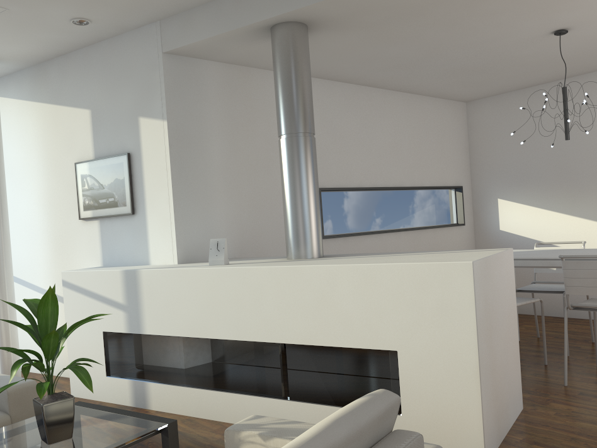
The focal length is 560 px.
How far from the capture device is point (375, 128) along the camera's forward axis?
4914mm

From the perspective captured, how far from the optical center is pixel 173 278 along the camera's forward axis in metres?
3.19

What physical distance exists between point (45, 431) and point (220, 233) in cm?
192

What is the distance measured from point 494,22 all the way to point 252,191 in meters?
1.92

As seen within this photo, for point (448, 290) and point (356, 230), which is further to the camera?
point (356, 230)

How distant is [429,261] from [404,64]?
229cm

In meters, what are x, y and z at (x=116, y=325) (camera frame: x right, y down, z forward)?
(-1.13, 0.63, 3.47)

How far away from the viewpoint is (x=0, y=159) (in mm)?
4121

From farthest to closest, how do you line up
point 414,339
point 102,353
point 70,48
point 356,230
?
point 356,230 > point 70,48 > point 102,353 > point 414,339

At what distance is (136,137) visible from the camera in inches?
148

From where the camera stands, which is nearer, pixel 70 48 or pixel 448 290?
pixel 448 290

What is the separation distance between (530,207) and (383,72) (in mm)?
2122

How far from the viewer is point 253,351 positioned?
9.58 feet

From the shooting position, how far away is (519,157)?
17.9 ft

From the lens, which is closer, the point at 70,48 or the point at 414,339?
the point at 414,339

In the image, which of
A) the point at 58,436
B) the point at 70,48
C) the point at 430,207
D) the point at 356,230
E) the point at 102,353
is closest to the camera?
the point at 58,436

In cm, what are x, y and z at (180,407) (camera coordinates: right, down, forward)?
(-68, 106, 320)

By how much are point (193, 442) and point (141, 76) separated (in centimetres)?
232

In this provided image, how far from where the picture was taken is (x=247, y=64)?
3984 mm

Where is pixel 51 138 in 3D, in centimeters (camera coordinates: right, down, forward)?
(-186, -64, 426)

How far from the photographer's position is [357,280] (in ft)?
8.37

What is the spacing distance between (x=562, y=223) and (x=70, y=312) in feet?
14.0

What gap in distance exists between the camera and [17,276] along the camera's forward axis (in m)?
4.59
